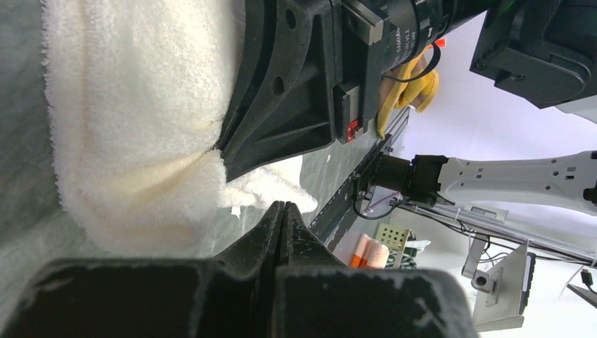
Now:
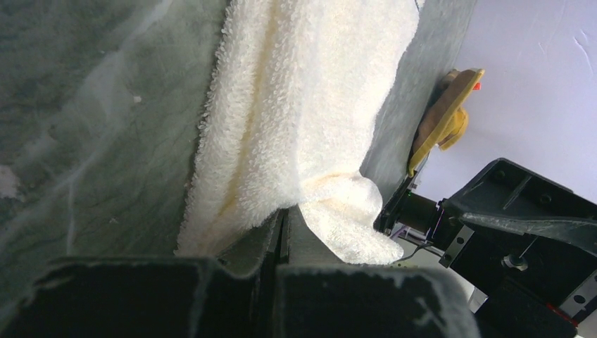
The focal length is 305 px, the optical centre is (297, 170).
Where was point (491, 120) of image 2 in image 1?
[462, 75]
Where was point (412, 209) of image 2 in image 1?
[386, 170]
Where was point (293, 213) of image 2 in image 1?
on the gripper
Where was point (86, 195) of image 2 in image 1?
out of view
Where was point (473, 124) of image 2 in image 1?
[445, 81]
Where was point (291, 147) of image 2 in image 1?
[147, 80]
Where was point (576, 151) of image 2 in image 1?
hidden
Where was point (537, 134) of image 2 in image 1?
hidden
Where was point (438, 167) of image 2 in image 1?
[419, 130]
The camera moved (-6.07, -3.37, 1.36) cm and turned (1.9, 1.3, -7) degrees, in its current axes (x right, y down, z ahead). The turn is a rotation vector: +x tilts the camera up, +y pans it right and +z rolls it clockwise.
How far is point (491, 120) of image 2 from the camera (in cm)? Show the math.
Match in image 1: (462, 75)
Lens distortion: small
With the camera's turn undone = (462, 75) rotated by (-1.9, -1.3, 7) degrees = (461, 107)
Disparity in x = 461 - 491 = -30 px
Pixels from centre = 461 - 297 = 164 px
Depth = (focal length * move right - pixels from centre * move ahead) / disparity = (305 * (-6.07) - 164 * 1.36) / (-30) = (-1851.35 - 223.04) / (-30) = -2074.39 / (-30) = 69.1 cm
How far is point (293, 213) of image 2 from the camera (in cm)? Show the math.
Match in image 1: it moves with the camera, so can't triangulate
Depth by eye ~ 12.3 cm
